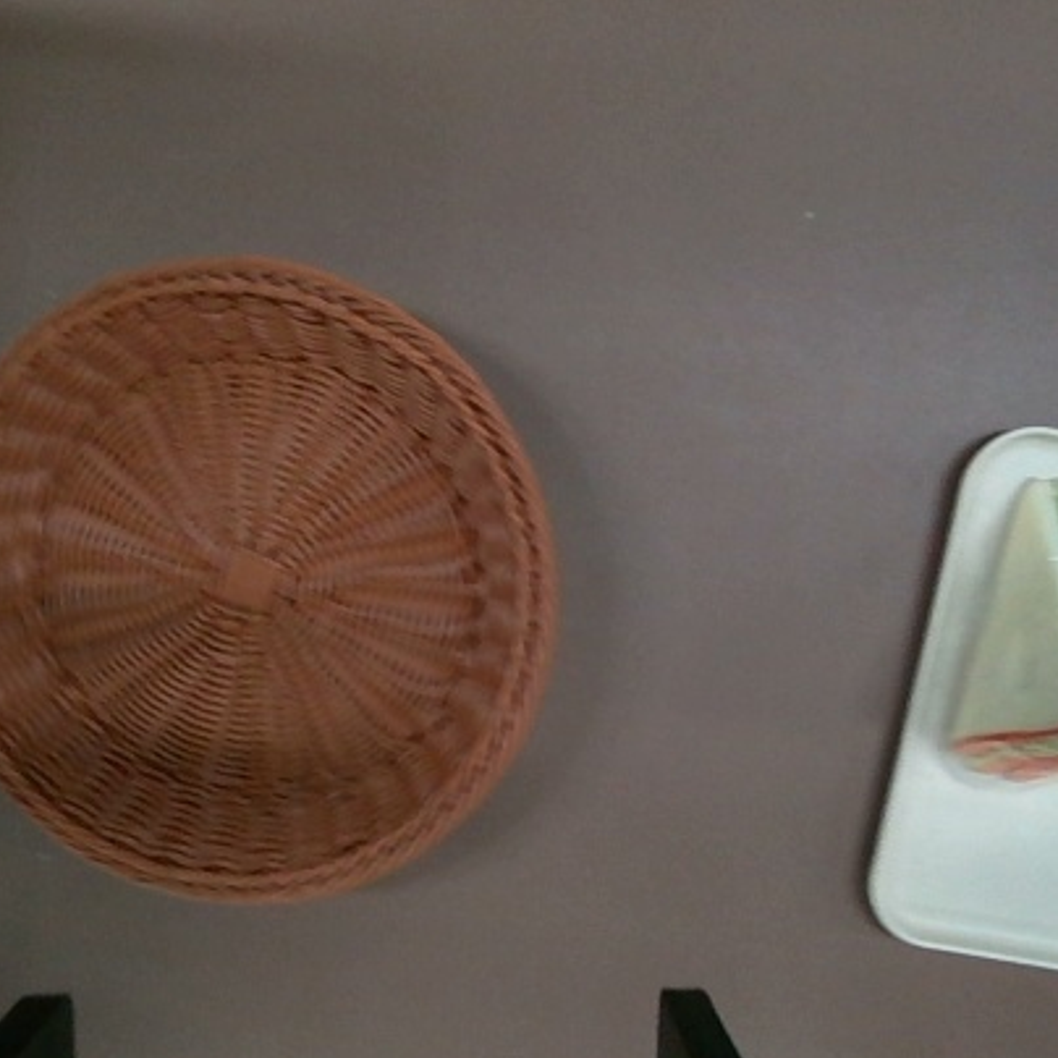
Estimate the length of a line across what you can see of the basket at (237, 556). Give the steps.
Real span ≈ 29.1 cm
Edges: (238, 260), (238, 899)
Span in the image = 899 - 260 = 639 px
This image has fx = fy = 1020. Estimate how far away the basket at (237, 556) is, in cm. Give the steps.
Depth = focal length · real span / span in the image = 1020 · 29.1 / 639 = 46.5 cm
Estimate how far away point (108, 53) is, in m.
0.489
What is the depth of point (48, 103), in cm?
49.2
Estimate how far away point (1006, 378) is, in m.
0.494
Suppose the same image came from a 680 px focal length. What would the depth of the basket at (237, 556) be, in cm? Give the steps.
Depth = focal length · real span / span in the image = 680 · 29.1 / 639 = 31.0 cm
